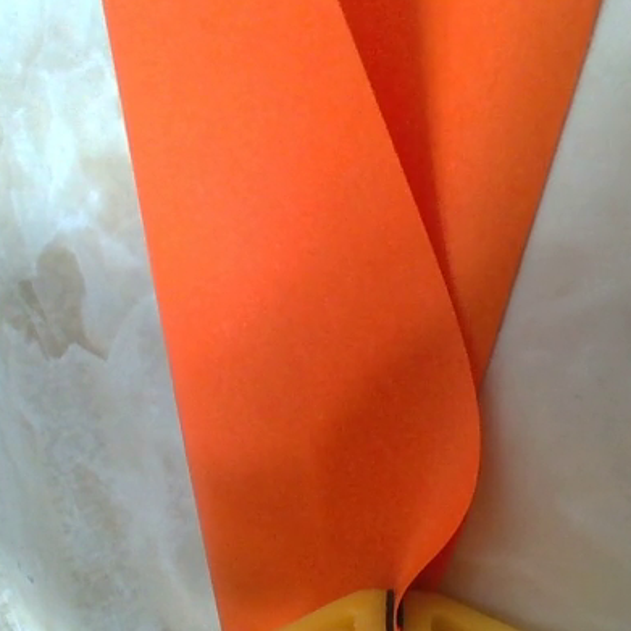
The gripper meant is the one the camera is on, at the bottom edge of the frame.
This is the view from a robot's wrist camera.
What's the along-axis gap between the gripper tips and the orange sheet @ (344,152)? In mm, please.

14 mm

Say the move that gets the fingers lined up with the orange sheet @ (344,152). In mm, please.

6 mm left; 64 mm up

